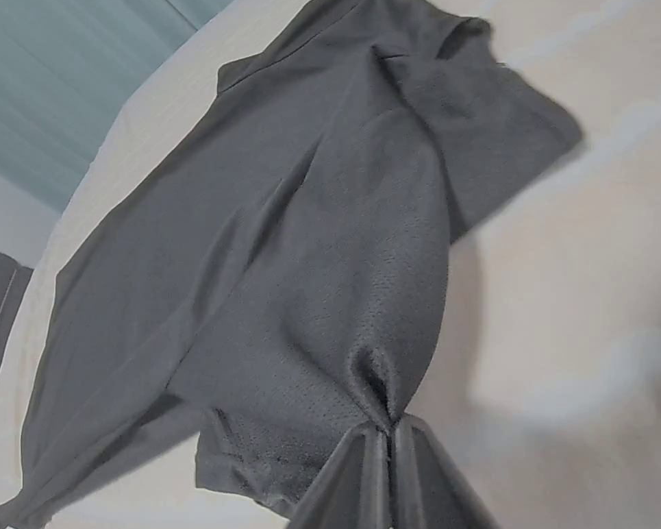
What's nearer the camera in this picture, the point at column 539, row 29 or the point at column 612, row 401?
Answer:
the point at column 612, row 401
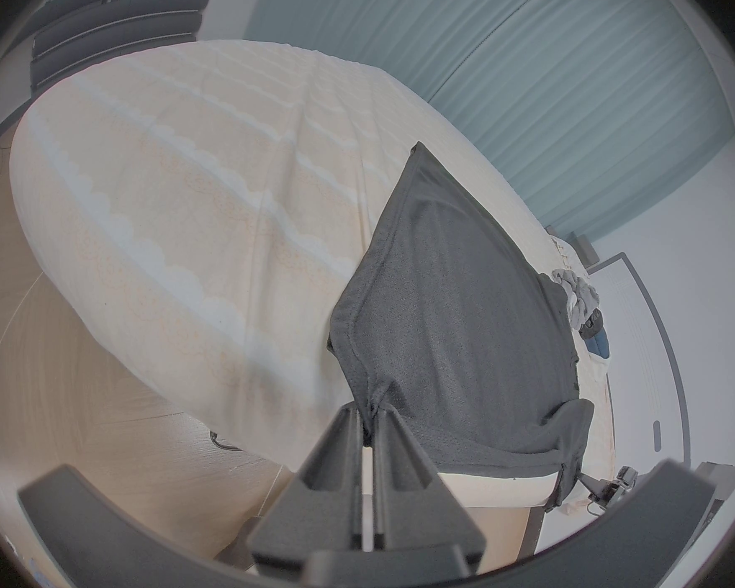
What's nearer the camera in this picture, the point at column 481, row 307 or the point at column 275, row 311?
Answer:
the point at column 275, row 311
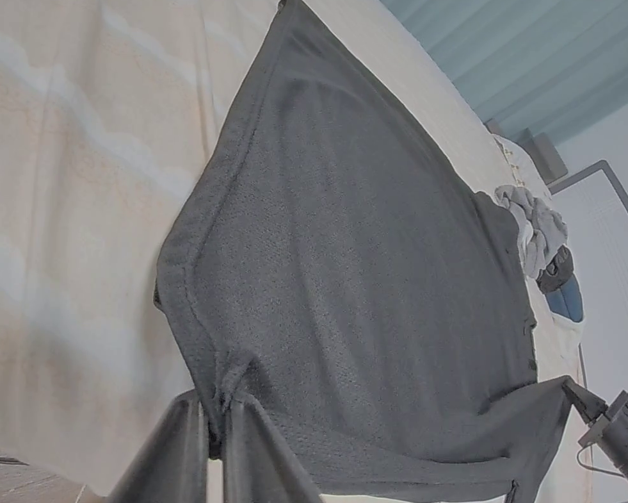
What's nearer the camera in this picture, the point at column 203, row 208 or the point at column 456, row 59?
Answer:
the point at column 203, row 208
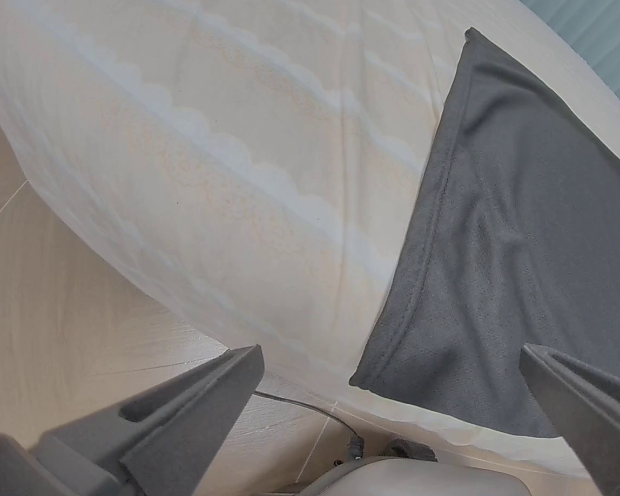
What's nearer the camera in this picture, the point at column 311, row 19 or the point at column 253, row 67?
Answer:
the point at column 253, row 67
